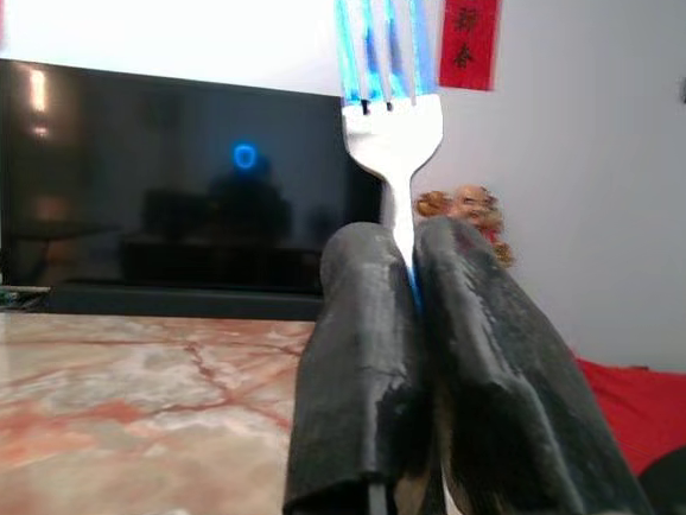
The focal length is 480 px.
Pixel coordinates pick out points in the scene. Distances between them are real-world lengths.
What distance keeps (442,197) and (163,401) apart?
1.048 m

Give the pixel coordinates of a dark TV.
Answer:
(151, 189)

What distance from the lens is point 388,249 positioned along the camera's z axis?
83 millimetres

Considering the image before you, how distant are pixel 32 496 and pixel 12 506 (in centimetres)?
1.3

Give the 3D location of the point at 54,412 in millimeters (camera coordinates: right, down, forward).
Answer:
(-297, 159, 493)

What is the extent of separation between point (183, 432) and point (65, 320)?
0.463 metres

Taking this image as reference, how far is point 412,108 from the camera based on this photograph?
0.366ft

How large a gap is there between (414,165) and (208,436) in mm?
431

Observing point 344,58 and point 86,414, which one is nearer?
point 344,58

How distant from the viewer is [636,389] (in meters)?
0.860

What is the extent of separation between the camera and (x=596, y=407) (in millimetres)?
67

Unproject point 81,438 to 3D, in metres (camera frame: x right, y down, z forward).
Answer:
(-0.246, 0.170, 0.450)

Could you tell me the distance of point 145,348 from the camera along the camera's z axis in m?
0.695

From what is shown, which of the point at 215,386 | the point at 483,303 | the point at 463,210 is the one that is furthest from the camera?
the point at 463,210

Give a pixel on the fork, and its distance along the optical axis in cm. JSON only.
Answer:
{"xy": [388, 94], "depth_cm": 11.3}

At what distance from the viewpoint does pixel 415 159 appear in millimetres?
112

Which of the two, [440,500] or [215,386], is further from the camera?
[215,386]

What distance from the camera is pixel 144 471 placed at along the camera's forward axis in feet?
1.329

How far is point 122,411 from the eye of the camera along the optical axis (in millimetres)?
504
